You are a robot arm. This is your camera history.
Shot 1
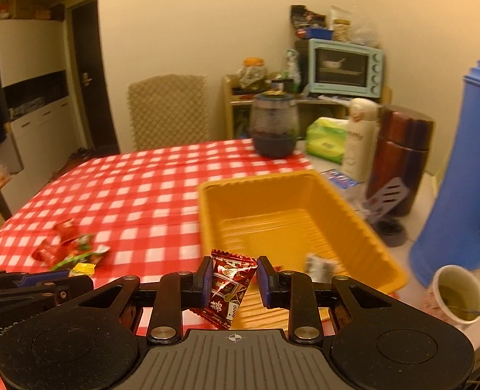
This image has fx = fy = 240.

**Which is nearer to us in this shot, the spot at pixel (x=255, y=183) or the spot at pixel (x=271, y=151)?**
the spot at pixel (x=255, y=183)

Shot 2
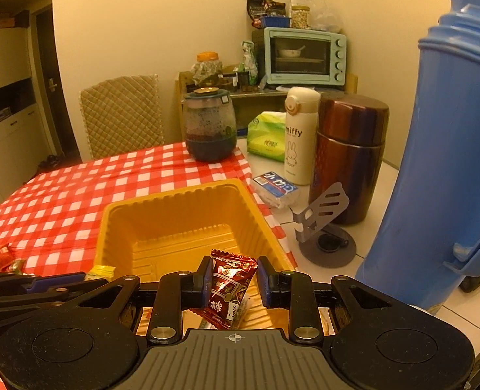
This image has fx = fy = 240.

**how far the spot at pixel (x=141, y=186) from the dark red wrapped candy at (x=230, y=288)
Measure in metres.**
0.431 metres

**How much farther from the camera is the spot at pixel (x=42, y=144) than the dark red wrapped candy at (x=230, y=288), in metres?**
2.188 metres

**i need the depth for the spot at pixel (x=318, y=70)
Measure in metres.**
1.110 metres

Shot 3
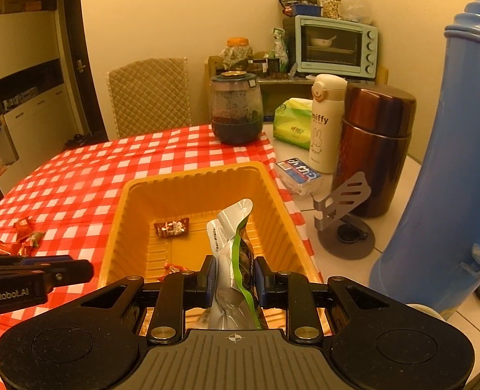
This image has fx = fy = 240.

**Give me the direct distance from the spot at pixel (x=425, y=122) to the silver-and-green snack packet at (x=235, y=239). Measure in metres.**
1.075 metres

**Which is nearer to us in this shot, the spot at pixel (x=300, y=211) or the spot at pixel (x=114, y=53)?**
the spot at pixel (x=300, y=211)

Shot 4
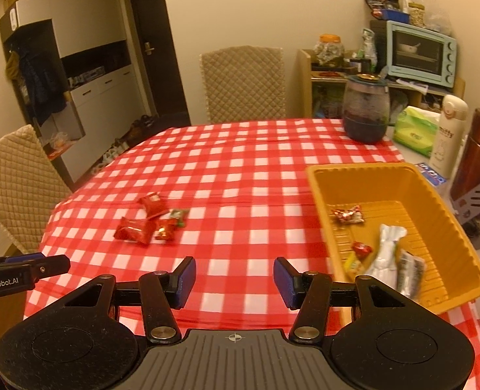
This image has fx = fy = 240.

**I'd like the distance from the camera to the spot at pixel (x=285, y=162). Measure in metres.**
0.521 metres

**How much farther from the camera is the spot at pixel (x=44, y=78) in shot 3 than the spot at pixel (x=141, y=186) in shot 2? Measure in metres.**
1.508 metres

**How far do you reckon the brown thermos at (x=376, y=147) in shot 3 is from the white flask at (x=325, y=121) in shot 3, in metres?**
0.129 metres

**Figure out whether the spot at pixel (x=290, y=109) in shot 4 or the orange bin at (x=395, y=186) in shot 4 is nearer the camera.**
the orange bin at (x=395, y=186) in shot 4

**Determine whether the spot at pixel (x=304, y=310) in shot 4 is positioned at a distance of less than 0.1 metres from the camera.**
yes

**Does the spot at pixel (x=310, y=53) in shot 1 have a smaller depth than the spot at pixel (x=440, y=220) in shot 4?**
no

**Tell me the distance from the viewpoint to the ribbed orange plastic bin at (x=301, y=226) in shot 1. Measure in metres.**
0.401 metres

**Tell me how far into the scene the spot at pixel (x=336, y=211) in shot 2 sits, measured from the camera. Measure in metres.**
0.285 metres

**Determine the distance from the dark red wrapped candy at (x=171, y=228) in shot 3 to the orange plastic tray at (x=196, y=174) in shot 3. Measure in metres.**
0.088 metres

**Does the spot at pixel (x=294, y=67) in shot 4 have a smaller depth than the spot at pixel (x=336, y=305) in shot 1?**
no

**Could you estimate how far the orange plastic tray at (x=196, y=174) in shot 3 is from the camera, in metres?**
0.357 metres

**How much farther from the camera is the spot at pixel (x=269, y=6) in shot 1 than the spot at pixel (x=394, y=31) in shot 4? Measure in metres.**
0.345 metres

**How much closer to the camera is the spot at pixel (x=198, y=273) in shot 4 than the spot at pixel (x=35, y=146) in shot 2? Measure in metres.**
1.838 metres

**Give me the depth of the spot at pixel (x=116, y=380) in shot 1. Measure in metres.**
0.035 metres

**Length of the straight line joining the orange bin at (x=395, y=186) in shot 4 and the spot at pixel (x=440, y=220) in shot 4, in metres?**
0.115 metres

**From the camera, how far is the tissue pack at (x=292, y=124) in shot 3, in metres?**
0.549 metres

